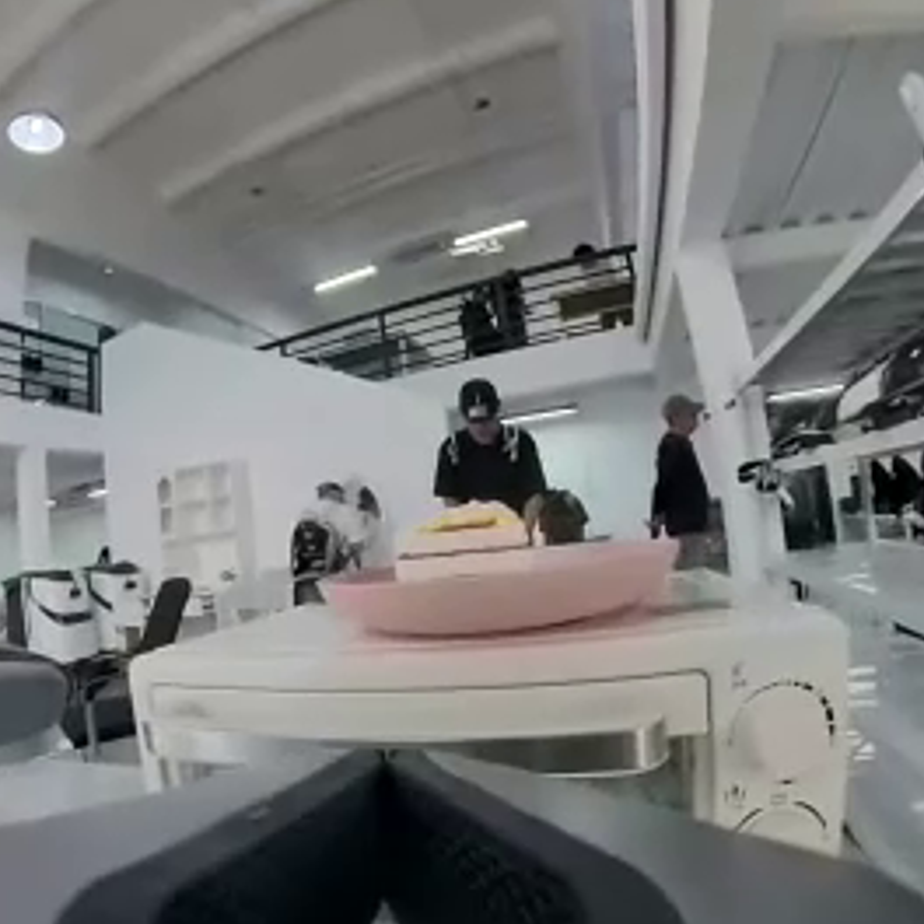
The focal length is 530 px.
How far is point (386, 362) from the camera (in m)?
5.660
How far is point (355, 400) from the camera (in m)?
4.262
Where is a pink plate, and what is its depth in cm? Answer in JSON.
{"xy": [582, 582], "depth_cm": 25.6}
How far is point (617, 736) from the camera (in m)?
0.214
